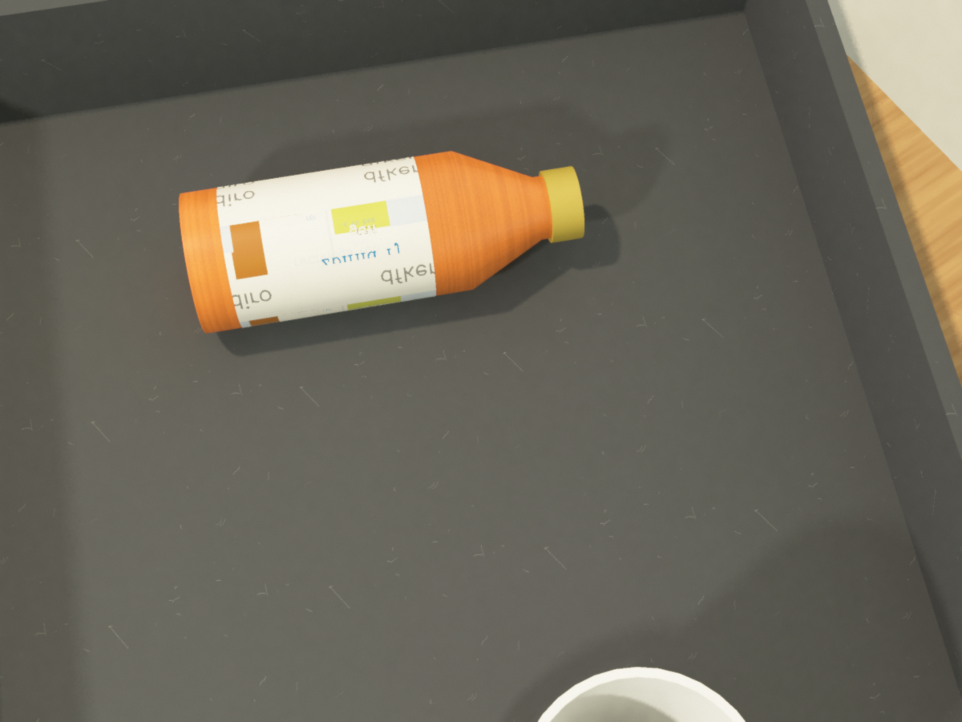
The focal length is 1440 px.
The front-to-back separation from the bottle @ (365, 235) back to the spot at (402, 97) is 90 millimeters.
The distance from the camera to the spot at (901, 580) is 566 millimeters.
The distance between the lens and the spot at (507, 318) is 610 millimeters.
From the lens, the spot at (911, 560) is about 569 millimeters away.
